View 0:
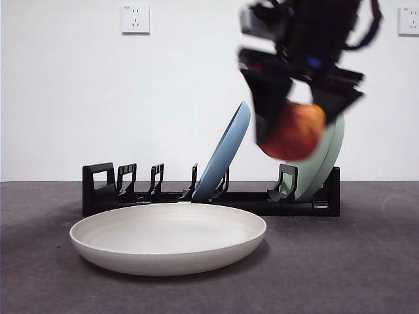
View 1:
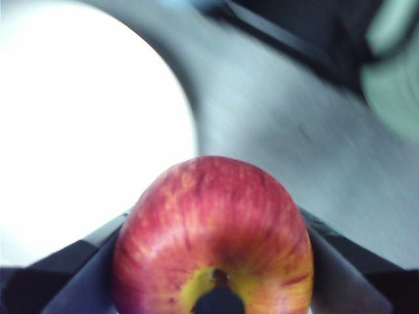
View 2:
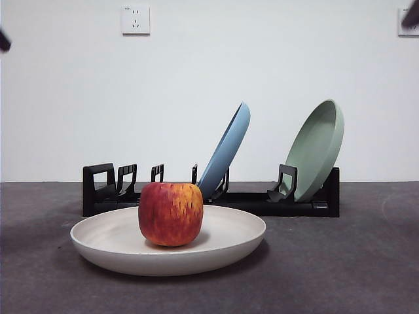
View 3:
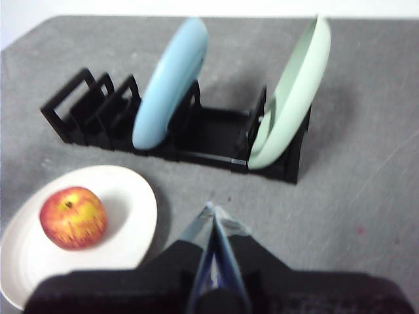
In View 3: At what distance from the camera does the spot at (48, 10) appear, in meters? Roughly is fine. 0.94 meters
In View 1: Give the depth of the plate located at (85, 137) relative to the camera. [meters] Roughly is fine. 0.24 meters
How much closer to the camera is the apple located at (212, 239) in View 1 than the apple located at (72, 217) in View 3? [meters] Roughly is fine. 0.25 meters
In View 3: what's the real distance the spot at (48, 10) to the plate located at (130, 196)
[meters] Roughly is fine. 0.85 meters
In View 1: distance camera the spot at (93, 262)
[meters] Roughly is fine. 0.09 meters
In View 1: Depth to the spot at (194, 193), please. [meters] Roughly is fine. 0.09 meters
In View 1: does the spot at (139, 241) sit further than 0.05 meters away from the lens yes
